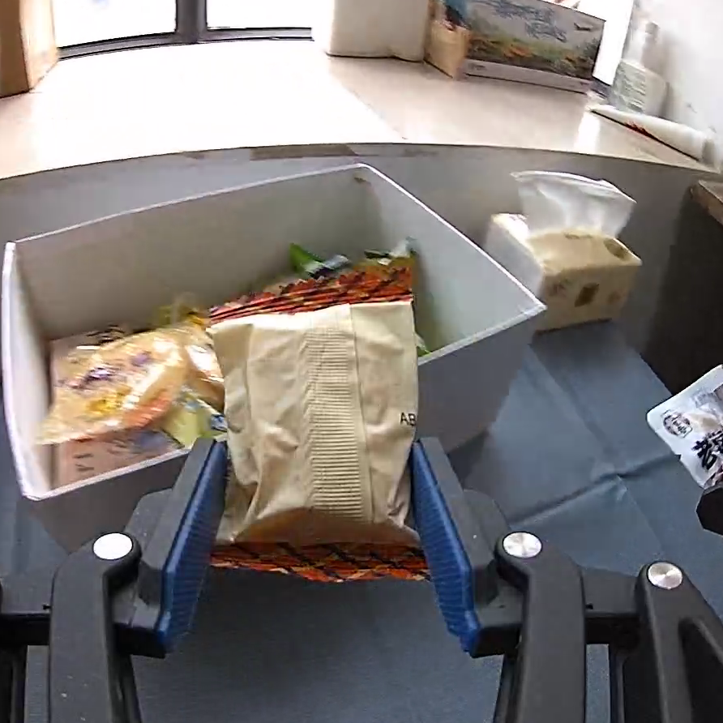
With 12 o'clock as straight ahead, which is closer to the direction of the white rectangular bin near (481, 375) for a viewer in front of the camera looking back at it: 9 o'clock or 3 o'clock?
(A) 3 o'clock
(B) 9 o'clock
(B)
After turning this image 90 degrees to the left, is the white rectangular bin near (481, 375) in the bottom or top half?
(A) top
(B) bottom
(A)
